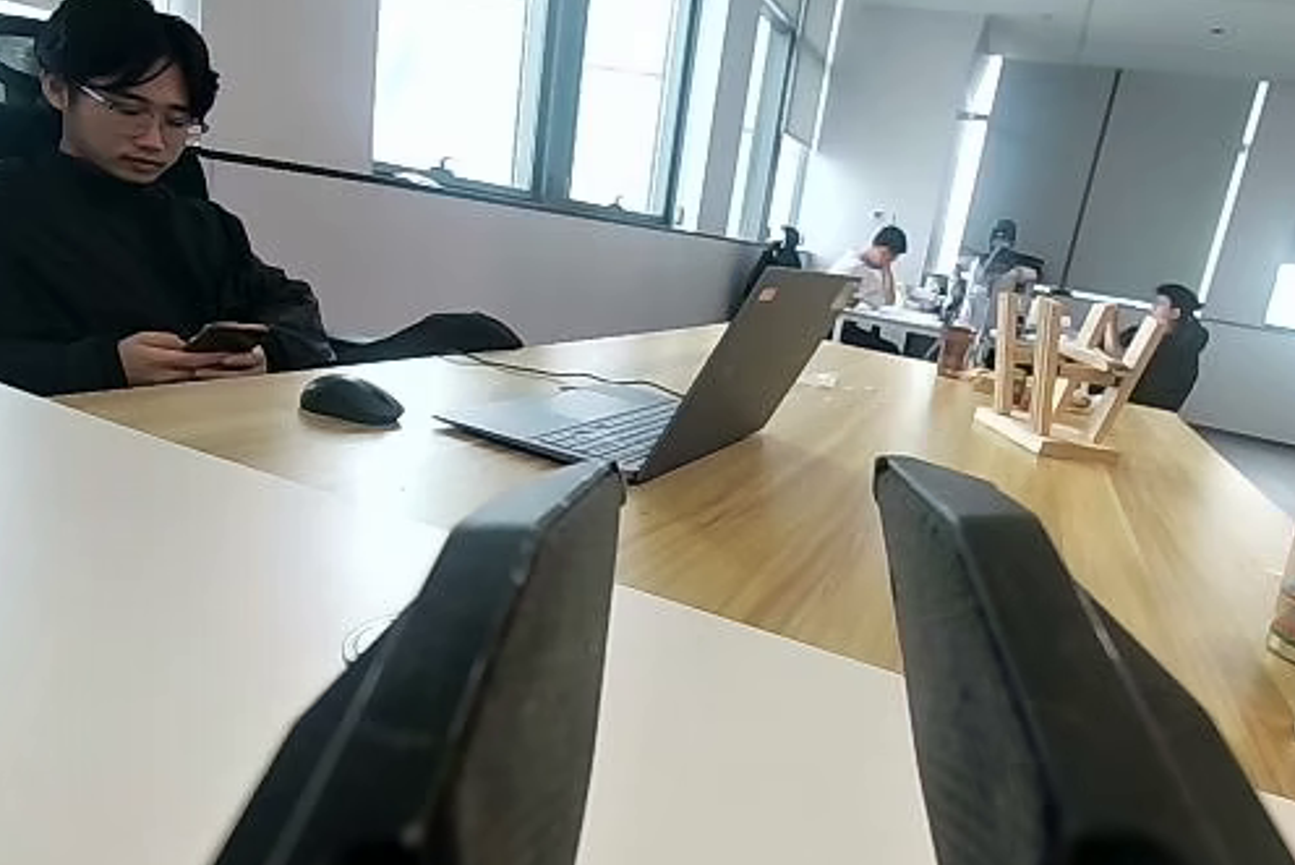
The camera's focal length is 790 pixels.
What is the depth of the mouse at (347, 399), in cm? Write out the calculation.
Actual size ≈ 9.1 cm
Edges: (307, 389), (401, 413)
Size in pixels = √((401 - 307)² + (413 - 389)²) = 97 px
Distance from the camera = focal length · actual size / size in pixels = 790 · 9.1 / 97 = 74.1 cm
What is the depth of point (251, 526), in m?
0.429
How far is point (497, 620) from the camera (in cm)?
6.4
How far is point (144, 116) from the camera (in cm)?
99.3
